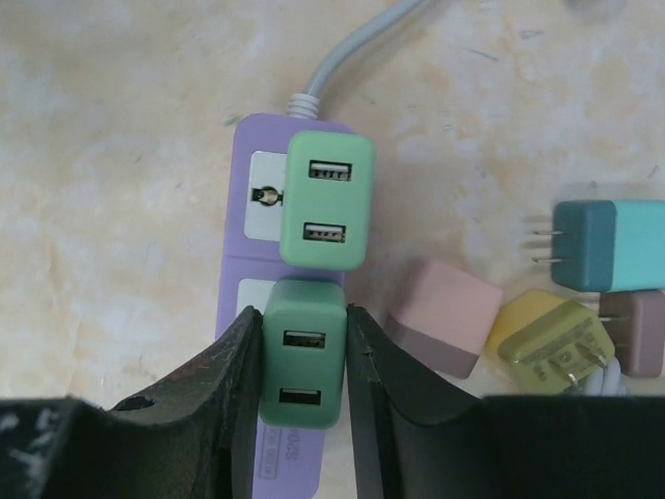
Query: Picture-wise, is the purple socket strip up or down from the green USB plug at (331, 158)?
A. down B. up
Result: A.
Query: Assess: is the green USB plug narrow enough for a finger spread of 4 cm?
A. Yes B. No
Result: A.
